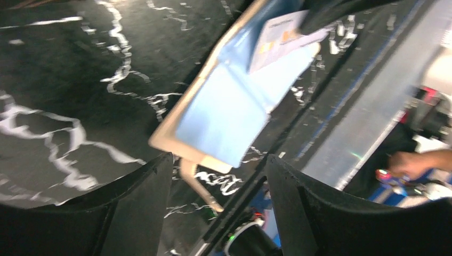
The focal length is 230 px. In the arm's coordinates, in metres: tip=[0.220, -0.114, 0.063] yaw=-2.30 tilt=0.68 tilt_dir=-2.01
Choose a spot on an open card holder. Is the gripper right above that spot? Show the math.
Open card holder: at (224, 114)
Where the gripper would land: (192, 132)
Gap right in the picture ≈ 0.031 m
Gap up in the picture ≈ 0.002 m
Picture right, in the arm's axes = (cos(yaw), sin(yaw)) = (cos(-2.30), sin(-2.30)) = (-0.666, -0.746)
Picture up, in the arm's axes = (-sin(yaw), cos(yaw)) = (0.746, -0.666)
Move = gap right * picture right + gap up * picture up = 0.031 * (-0.666, -0.746) + 0.002 * (0.746, -0.666) = (-0.019, -0.024) m
Target = tip + move = (0.220, -0.114) + (-0.019, -0.024) = (0.201, -0.138) m
Length of the move = sqrt((-0.019)^2 + (-0.024)^2) = 0.031 m
Lined up (within 0.02 m)? 0.031 >= 0.02, so no
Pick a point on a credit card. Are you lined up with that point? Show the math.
Credit card: at (280, 40)
Where the gripper would land: (192, 132)
Gap right in the picture ≈ 0.078 m
Gap up in the picture ≈ 0.052 m
Picture right, in the arm's axes = (cos(yaw), sin(yaw)) = (cos(-2.30), sin(-2.30)) = (-0.666, -0.746)
Picture up, in the arm's axes = (-sin(yaw), cos(yaw)) = (0.746, -0.666)
Move = gap right * picture right + gap up * picture up = 0.078 * (-0.666, -0.746) + 0.052 * (0.746, -0.666) = (-0.013, -0.093) m
Target = tip + move = (0.220, -0.114) + (-0.013, -0.093) = (0.207, -0.207) m
Length of the move = sqrt((-0.013)^2 + (-0.093)^2) = 0.094 m
Lined up (within 0.02 m)? 0.094 >= 0.02, so no
